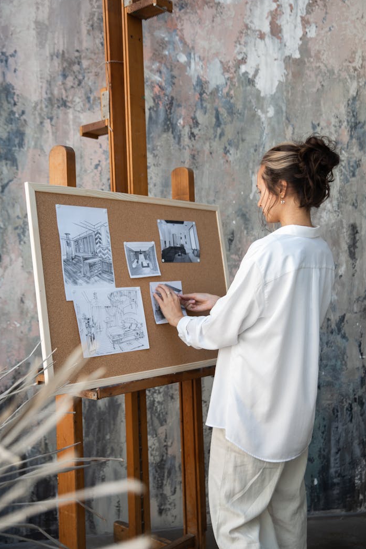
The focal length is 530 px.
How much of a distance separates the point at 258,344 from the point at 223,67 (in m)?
2.10

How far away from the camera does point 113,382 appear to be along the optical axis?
169 cm

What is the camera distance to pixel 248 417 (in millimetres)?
1613

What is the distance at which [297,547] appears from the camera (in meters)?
1.76

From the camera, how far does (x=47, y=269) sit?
5.26ft

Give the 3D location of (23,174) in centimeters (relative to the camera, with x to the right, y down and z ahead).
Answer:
(-86, -54, 286)

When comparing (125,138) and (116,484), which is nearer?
(116,484)

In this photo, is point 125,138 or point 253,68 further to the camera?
point 253,68

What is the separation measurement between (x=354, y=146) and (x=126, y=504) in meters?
2.51

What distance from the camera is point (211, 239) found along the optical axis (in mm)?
2237

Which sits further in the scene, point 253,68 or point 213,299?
point 253,68

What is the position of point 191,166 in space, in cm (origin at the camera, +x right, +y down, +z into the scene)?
(5, -64, 312)

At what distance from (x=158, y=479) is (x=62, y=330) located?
184 centimetres

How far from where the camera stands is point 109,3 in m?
2.03

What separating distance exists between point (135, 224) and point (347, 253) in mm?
1774

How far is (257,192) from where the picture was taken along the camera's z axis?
3165mm

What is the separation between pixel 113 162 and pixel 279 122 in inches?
59.0

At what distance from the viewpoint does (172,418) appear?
3110 mm

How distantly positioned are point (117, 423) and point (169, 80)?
199 centimetres

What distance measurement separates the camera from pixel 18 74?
2.85 metres

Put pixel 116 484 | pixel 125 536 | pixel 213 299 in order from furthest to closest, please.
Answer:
1. pixel 125 536
2. pixel 213 299
3. pixel 116 484

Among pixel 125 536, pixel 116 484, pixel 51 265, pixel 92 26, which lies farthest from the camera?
pixel 92 26

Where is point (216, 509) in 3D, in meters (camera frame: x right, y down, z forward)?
(0.11, 0.74, 1.67)
